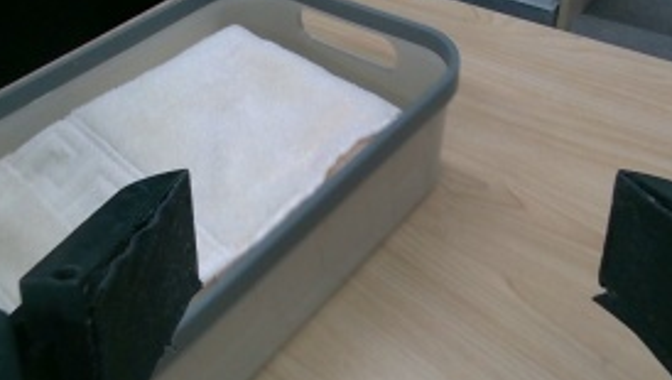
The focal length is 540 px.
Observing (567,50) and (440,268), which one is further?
(567,50)

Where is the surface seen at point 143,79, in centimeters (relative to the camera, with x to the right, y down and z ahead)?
(-11.4, -6.6, 31.7)

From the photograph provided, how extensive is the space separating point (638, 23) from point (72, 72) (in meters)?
1.51

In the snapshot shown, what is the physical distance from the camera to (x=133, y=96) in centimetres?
30.6

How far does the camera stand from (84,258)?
6.7 centimetres

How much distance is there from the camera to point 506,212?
1.004 feet

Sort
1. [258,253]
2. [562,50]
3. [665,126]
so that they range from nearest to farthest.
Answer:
1. [258,253]
2. [665,126]
3. [562,50]

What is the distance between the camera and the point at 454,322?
0.865ft

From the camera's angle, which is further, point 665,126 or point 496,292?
point 665,126

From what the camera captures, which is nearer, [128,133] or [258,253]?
[258,253]

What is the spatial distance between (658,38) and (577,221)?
1.33 metres

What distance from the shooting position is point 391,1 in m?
0.49

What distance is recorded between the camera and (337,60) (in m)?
0.35

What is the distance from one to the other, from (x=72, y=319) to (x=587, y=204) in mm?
296

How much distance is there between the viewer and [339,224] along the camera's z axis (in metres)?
0.24

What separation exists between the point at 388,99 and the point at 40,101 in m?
0.20

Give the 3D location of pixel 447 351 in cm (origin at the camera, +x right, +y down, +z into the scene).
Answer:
(5.3, 7.6, 25.4)

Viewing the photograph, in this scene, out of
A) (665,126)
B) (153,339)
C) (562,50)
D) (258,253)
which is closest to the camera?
(153,339)

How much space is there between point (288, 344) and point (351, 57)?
178 millimetres

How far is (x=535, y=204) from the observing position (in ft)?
1.00

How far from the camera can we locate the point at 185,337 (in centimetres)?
18.5

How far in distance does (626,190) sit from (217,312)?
14.5 centimetres

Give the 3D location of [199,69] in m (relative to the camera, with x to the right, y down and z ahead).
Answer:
(-0.082, -0.073, 0.320)
